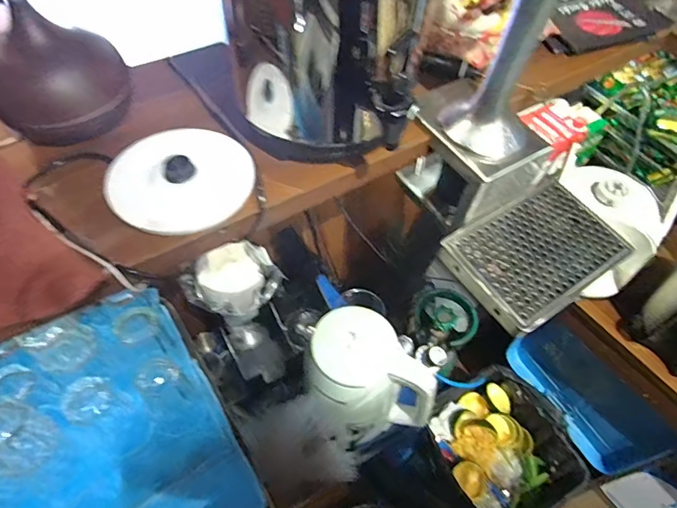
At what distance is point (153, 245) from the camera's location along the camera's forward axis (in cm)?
47.3

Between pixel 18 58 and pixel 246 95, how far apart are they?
9.75 inches

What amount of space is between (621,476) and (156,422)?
1023 mm

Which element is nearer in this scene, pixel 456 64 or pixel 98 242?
pixel 98 242

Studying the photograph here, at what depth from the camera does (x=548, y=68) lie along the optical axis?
849 millimetres

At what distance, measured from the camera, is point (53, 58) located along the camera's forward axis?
0.50 meters

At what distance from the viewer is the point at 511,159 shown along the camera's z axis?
1.931 feet

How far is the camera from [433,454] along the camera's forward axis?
1.06m

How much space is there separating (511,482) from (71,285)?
3.584ft

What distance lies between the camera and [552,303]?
56.8cm

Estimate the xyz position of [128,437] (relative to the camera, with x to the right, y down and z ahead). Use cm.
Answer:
(-31.0, 27.1, 65.1)

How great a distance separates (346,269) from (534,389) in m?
0.56

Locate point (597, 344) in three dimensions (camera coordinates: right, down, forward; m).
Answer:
(0.502, 0.175, 0.857)

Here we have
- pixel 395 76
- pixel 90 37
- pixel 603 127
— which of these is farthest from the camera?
pixel 603 127

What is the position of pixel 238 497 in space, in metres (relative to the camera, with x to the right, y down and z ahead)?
(-0.142, 0.345, 0.625)

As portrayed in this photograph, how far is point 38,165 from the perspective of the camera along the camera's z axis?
0.55 m

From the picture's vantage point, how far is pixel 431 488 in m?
1.01

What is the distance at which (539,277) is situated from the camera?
23.14 inches

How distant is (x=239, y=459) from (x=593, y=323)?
67.6 centimetres

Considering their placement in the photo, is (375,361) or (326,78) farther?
(375,361)

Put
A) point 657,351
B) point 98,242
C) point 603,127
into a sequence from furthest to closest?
point 603,127, point 657,351, point 98,242

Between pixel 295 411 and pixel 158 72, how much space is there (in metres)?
0.56

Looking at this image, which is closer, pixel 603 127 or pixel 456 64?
pixel 456 64
